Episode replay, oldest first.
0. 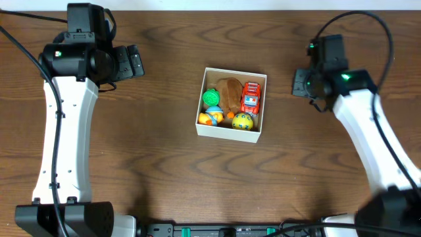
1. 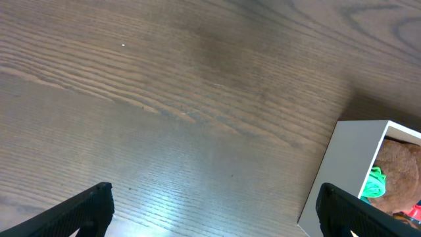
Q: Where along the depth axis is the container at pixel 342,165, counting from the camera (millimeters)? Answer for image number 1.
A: 307 mm
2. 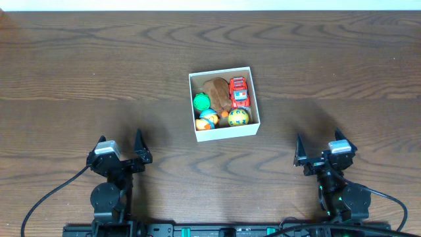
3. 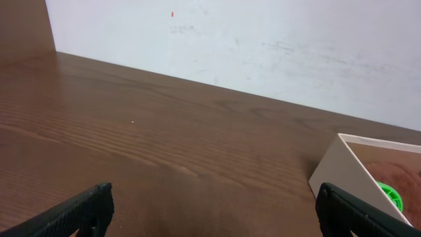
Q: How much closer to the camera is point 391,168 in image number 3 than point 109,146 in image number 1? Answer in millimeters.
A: 61 mm
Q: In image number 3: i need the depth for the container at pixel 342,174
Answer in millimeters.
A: 275 mm
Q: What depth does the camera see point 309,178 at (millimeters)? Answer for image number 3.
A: 365 mm
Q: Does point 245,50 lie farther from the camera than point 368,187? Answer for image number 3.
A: yep
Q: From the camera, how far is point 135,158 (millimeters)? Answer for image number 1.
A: 342 mm
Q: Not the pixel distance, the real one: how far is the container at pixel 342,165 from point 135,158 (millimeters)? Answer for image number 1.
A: 313 mm
